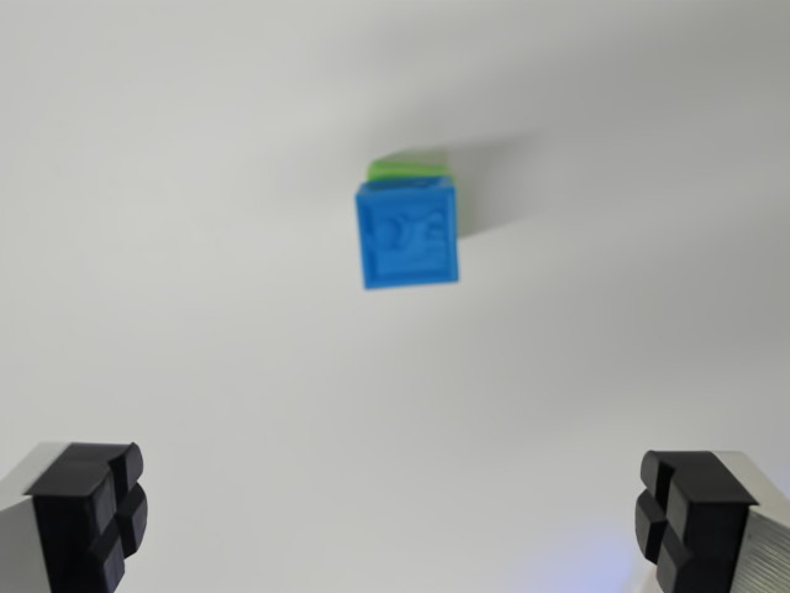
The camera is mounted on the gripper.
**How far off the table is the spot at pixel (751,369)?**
The spot at pixel (751,369) is 0.0 cm above the table.

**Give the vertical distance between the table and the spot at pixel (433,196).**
Relative to the table, the height of the spot at pixel (433,196) is 10.2 cm.

